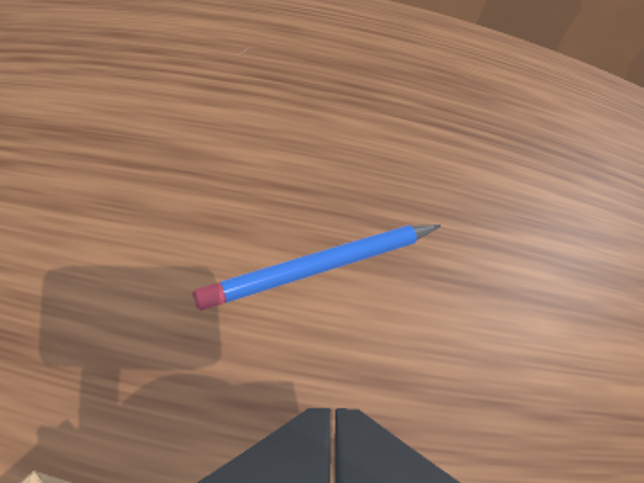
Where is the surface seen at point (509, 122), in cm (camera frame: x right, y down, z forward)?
(11.6, -7.6, 29.5)

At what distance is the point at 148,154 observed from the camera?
9.36 inches

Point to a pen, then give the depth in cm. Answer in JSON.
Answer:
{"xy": [307, 266], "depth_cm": 20.8}

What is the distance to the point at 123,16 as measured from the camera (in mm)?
297

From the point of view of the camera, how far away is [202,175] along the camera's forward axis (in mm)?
235

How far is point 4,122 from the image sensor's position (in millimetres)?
237

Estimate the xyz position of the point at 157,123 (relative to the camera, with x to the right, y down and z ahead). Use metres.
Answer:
(-0.085, -0.062, 0.249)

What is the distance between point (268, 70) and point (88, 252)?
148mm

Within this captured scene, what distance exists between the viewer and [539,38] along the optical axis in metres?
0.44

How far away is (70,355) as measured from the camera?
0.590 feet

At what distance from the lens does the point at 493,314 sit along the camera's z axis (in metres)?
0.22

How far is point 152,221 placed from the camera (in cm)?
21.8
